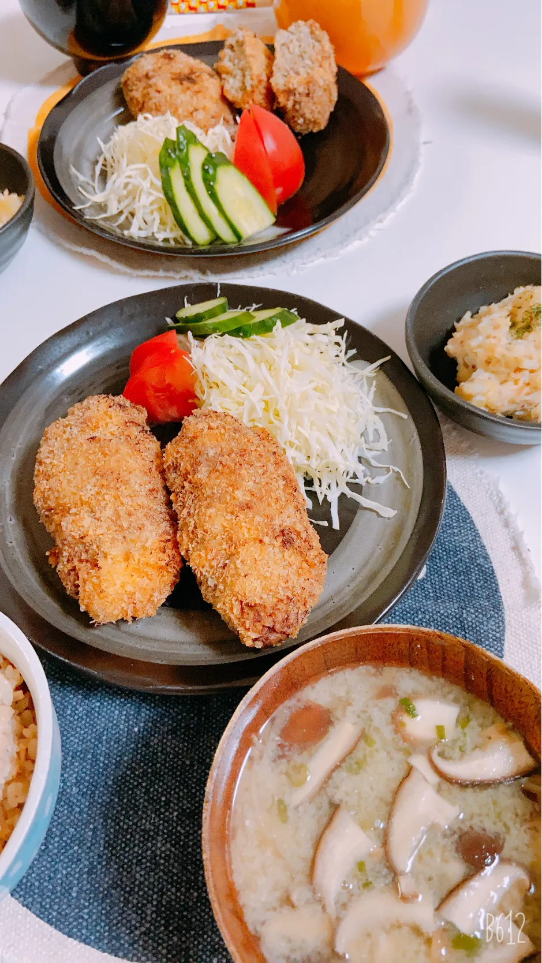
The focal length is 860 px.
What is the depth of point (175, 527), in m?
0.38
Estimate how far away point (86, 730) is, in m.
0.34
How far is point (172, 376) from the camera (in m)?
0.41
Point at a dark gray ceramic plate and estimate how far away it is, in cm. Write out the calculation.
Location: (301, 217)
Opposite edges: (37, 145), (381, 168)
Apparent size = √((381 − 37)² + (168 − 145)²) = 345 px
Physical size ≈ 20.9 cm
Distance from the camera = focal length × physical size ÷ apparent size = 860 × 20.9 ÷ 345 = 52.1 cm
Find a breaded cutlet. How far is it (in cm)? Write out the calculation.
Location: (245, 526)
Opposite edges: (200, 410), (287, 638)
Apparent size = √((287 − 200)² + (638 − 410)²) = 244 px
Physical size ≈ 10.2 cm
Distance from the camera = focal length × physical size ÷ apparent size = 860 × 10.2 ÷ 244 = 36.0 cm
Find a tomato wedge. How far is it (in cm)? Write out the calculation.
Location: (254, 160)
Opposite edges: (240, 115), (272, 213)
Apparent size = √((272 − 240)² + (213 − 115)²) = 103 px
Physical size ≈ 6.0 cm
Distance from the camera = focal length × physical size ÷ apparent size = 860 × 6.0 ÷ 103 = 50.1 cm
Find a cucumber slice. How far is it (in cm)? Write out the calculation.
Location: (197, 186)
Opposite edges: (178, 127), (225, 243)
Apparent size = √((225 − 178)² + (243 − 127)²) = 125 px
Physical size ≈ 7.1 cm
Distance from the camera = focal length × physical size ÷ apparent size = 860 × 7.1 ÷ 125 = 48.8 cm
